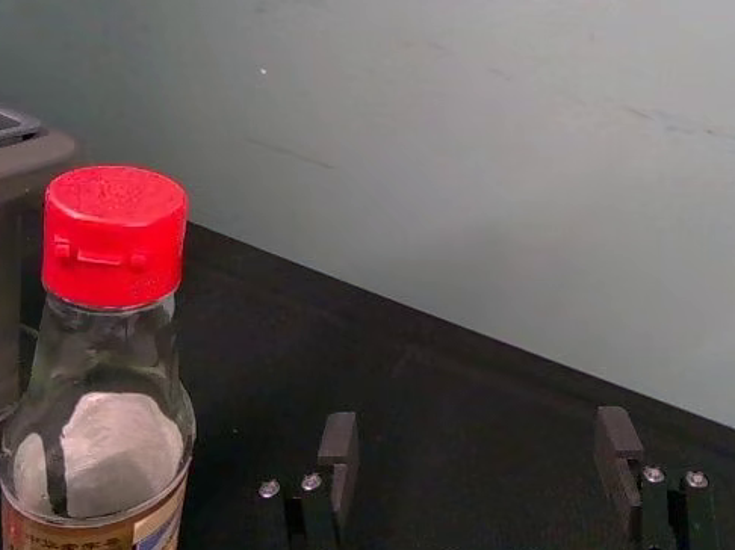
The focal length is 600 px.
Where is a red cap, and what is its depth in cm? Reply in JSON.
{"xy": [112, 216], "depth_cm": 12.3}
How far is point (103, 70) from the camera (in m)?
0.75
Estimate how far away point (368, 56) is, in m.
0.68
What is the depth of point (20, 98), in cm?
79.5
